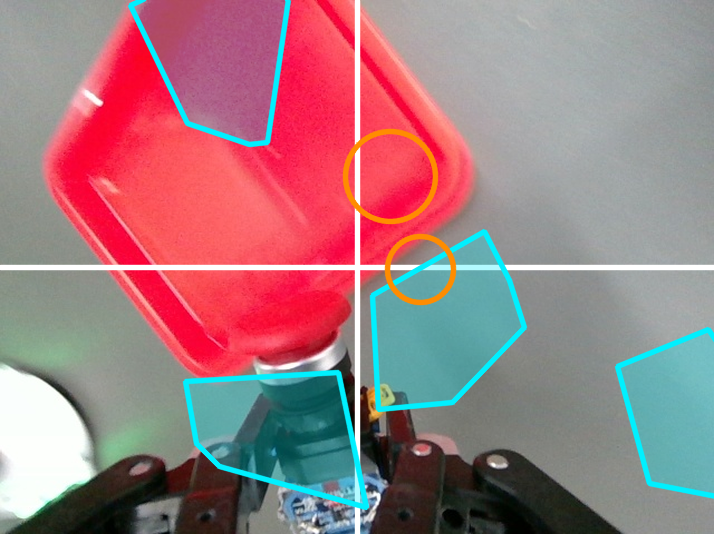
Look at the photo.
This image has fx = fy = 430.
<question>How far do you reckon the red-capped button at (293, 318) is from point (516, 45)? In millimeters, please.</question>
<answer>238 mm</answer>
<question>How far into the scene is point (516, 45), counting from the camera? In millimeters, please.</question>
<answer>268 mm</answer>
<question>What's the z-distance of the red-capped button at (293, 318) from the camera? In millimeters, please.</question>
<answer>132 mm</answer>
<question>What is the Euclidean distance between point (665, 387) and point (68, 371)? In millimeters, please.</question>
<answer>639 mm</answer>
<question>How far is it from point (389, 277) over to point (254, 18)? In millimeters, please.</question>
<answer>223 mm</answer>
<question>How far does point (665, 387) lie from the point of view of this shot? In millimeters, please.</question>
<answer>297 mm</answer>
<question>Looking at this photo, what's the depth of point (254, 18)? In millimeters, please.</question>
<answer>323 mm</answer>
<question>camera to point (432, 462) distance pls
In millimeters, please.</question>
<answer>111 mm</answer>
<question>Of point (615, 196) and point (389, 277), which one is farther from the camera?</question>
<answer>point (389, 277)</answer>
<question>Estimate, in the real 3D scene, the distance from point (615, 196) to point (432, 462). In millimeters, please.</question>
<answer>238 mm</answer>
